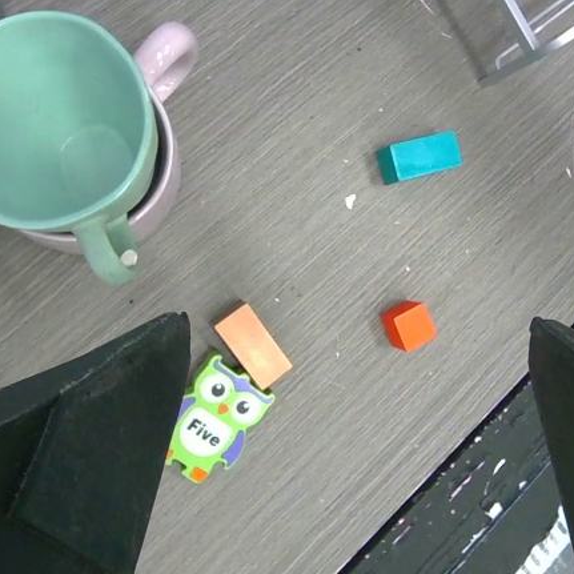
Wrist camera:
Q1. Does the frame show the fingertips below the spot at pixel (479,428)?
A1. no

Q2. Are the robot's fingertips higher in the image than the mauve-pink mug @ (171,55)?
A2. no

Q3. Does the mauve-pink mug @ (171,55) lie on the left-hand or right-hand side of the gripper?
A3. left

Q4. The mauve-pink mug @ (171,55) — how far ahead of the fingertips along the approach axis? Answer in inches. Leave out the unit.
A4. 6.9

